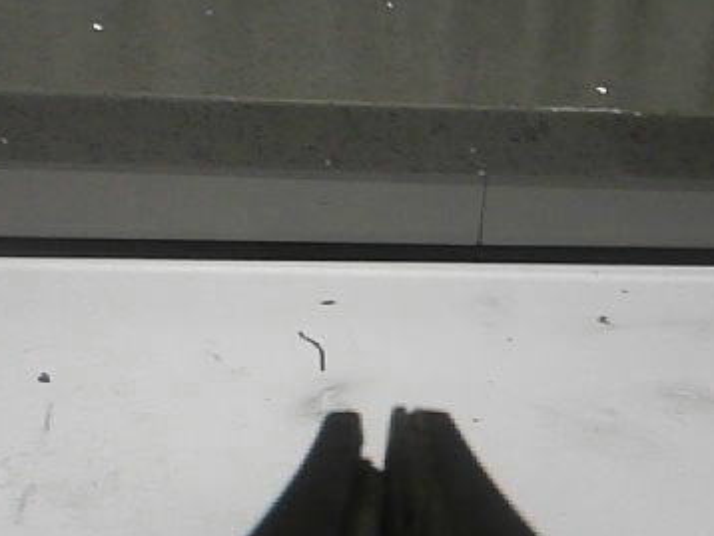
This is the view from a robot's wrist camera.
Measured from the camera, the surface at (x=68, y=208) is fifty-four centimetres away.
The camera is separated from the surface at (x=627, y=126) by fifty-two centimetres.
As the crow flies, the surface at (x=176, y=339) to the surface at (x=110, y=154) is eleven centimetres.
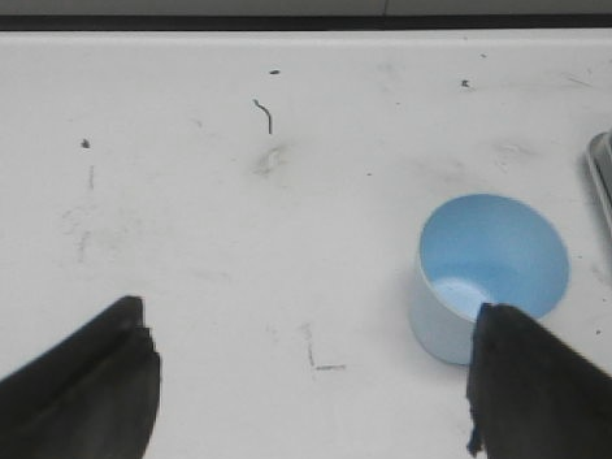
Measured from the camera, the surface at (x=290, y=317) is thirty-eight centimetres away.
The camera is separated from the surface at (x=393, y=447) by thirty-four centimetres.
As the crow flies, the surface at (x=486, y=414) to the surface at (x=393, y=447) is twenty-five centimetres.
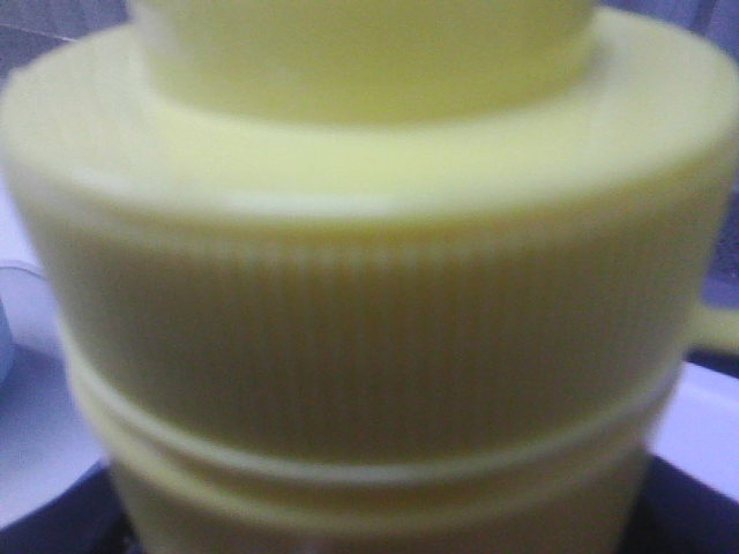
Measured from the camera, the surface at (x=54, y=300) is twenty-one centimetres away.
The camera is separated from the surface at (x=611, y=427) by sixteen centimetres.
As the crow flies, the surface at (x=611, y=427) to the surface at (x=687, y=104) is thirteen centimetres.
